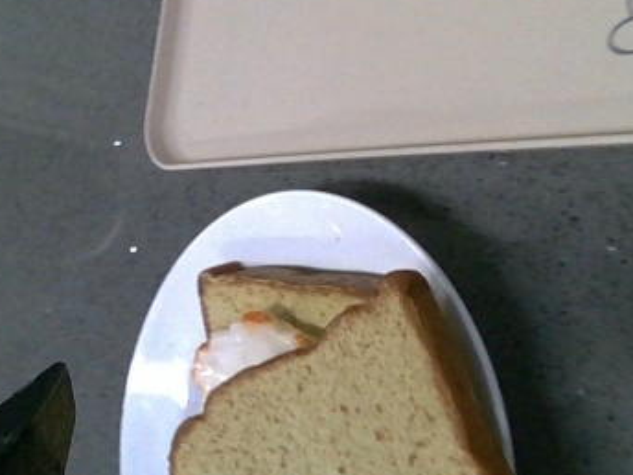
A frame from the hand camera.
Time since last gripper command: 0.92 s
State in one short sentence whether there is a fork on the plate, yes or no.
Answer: No, there is no fork on the plate.
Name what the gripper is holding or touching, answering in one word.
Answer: Nothing
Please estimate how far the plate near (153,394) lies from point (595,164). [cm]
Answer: 24.8 cm
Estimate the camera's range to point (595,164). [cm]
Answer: 26.2 cm
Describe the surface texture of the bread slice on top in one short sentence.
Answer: The surface is porous, with small brown specks and pits scattered over it.
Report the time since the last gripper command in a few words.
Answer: 0.92 seconds
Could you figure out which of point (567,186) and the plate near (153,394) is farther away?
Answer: the plate near (153,394)
